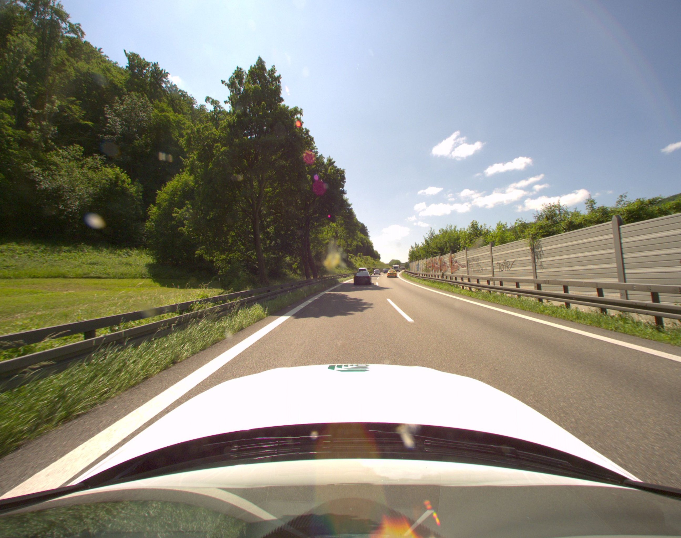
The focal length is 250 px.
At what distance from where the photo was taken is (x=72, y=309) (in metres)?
13.7

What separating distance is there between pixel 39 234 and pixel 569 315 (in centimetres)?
5234

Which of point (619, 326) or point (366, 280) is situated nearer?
point (619, 326)

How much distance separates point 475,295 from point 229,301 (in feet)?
40.9

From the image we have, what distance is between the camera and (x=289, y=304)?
38.0ft

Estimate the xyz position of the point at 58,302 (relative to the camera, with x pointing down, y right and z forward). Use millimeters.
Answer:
(1981, -16304, 14482)

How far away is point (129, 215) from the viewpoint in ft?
115

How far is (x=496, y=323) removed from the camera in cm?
733

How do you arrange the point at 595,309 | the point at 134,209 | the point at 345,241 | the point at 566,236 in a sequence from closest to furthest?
the point at 595,309, the point at 566,236, the point at 134,209, the point at 345,241

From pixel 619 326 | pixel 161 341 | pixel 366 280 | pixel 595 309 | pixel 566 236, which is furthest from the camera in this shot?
pixel 366 280

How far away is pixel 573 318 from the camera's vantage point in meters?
7.68

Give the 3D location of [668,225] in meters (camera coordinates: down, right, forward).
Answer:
(-1.17, 9.10, 7.17)

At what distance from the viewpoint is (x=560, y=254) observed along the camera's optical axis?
1100 centimetres

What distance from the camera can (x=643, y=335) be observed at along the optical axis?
228 inches

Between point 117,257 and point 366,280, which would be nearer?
point 366,280

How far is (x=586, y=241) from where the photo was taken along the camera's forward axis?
9.73 meters

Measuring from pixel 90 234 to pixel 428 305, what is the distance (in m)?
43.1

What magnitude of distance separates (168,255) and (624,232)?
3568cm

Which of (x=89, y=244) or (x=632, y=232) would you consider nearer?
(x=632, y=232)

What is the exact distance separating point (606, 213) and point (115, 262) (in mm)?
38424

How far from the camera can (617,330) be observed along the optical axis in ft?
20.9

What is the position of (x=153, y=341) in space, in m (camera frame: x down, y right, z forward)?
(1.27, -3.34, 4.44)

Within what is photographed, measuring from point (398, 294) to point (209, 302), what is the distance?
11527 mm
